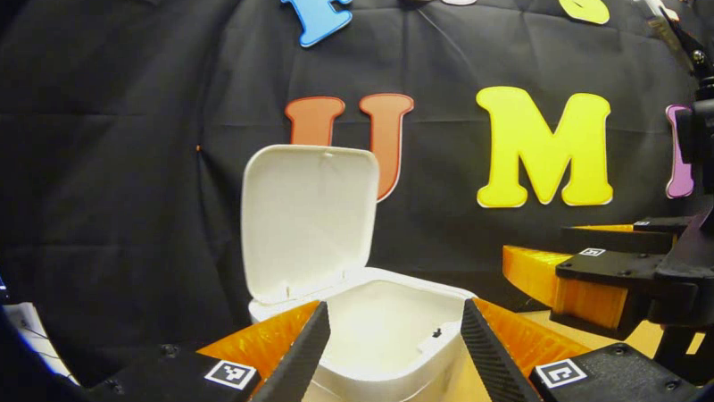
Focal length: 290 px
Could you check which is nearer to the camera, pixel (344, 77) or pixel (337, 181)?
pixel (337, 181)
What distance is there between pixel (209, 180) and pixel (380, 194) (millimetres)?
470 millimetres
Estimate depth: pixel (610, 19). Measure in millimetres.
380 millimetres
